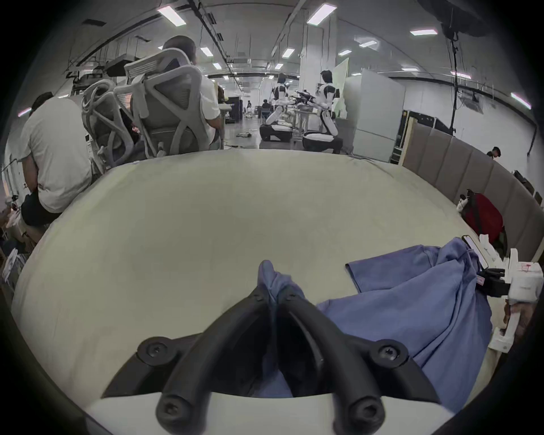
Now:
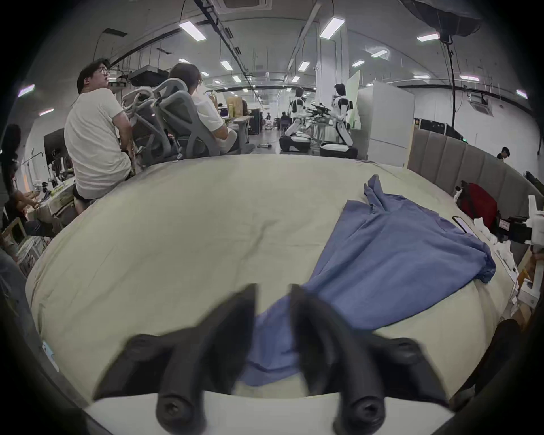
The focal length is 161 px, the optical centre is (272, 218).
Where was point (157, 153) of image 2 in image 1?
[119, 153]
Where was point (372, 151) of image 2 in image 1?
[357, 142]
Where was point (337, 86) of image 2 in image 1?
[323, 72]
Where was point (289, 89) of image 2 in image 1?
[271, 76]
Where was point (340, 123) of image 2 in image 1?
[325, 111]
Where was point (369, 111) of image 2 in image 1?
[356, 100]
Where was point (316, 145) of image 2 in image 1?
[298, 134]
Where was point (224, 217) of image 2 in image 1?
[167, 282]
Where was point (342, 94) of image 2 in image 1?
[329, 81]
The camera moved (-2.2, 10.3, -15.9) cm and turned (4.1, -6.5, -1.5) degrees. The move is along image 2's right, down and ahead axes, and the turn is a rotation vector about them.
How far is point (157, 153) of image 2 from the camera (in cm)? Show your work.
Match in image 1: (119, 153)
Lens distortion: too large to triangulate
Estimated depth ~ 101.6 cm
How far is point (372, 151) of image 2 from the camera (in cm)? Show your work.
Match in image 1: (357, 142)
Lens distortion: too large to triangulate
Estimated depth ~ 256.9 cm
